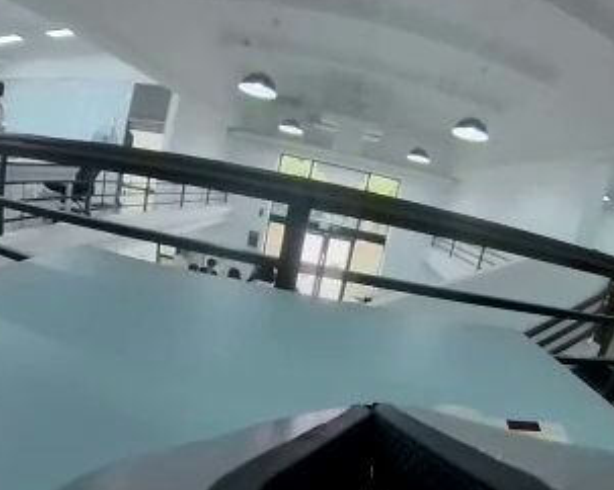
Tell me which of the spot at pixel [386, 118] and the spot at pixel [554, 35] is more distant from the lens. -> Looks like the spot at pixel [386, 118].
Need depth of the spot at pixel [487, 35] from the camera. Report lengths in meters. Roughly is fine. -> It's roughly 3.2 m from the lens.
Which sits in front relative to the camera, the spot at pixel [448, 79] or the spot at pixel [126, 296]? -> I'd say the spot at pixel [126, 296].
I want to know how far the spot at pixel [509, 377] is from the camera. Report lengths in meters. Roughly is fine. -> Around 0.5 m.
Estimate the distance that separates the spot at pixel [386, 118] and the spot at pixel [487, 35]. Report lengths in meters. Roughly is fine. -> Estimated: 2.6 m.
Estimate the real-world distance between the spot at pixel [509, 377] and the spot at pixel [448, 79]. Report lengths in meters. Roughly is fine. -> About 5.5 m, straight-line.
